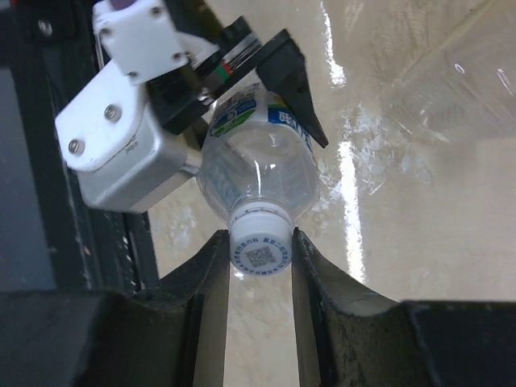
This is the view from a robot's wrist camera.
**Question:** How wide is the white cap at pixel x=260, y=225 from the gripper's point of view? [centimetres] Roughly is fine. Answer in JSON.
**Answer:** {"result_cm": 3}

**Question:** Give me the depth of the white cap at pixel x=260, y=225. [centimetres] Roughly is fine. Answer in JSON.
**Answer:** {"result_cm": 14}

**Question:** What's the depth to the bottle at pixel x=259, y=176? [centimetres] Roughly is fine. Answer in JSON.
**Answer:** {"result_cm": 17}

